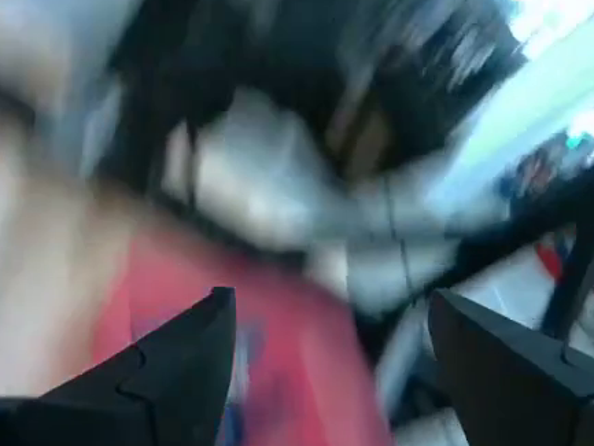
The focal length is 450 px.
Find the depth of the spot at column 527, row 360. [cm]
6.9
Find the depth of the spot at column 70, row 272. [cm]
32.8
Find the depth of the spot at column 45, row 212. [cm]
34.1
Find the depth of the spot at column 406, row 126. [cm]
16.2
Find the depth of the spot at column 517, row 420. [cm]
7.2
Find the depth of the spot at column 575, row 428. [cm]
5.9
